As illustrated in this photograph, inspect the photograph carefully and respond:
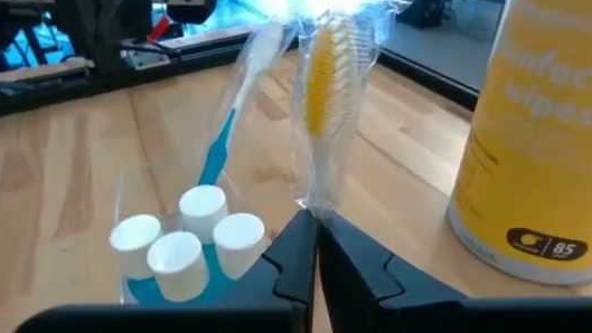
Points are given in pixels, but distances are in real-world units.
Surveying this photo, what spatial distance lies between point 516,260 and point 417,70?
30.8cm

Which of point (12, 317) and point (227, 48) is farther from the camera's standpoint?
point (227, 48)

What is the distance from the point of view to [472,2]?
3002 millimetres

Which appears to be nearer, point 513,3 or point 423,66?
point 513,3

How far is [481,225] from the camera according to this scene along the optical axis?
0.241 meters

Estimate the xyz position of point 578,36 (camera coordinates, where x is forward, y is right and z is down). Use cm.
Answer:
(15.9, 12.3, -5.7)

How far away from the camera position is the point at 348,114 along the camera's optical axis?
0.356 ft

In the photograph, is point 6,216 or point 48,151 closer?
point 6,216

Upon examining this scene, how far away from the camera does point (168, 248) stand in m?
0.150

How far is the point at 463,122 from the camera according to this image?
1.312 ft

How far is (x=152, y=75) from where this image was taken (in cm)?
51.7

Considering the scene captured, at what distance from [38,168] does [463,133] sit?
441 mm

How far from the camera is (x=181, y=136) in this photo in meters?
0.400

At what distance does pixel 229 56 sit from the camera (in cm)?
56.1

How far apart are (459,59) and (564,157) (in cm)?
270.6

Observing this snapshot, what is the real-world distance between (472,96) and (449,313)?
42.3cm

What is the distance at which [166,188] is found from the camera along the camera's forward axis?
33.3 cm

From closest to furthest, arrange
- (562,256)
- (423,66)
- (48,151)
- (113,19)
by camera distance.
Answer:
(562,256) < (113,19) < (48,151) < (423,66)

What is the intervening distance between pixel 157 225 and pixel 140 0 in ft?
0.790

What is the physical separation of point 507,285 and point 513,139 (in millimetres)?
103

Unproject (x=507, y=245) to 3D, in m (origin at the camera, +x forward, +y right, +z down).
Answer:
(0.231, 0.133, 0.050)

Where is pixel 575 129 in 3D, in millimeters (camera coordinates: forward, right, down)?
(176, 134, -18)

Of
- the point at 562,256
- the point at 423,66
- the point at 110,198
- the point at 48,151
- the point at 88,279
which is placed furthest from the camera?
the point at 423,66
